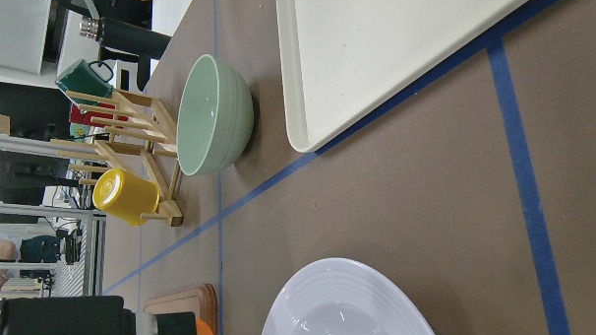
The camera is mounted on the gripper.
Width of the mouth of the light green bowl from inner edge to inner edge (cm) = 12.8
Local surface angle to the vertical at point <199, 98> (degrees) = 37
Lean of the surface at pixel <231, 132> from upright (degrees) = 19
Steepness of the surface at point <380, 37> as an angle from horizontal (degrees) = 0
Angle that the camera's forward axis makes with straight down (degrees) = 59
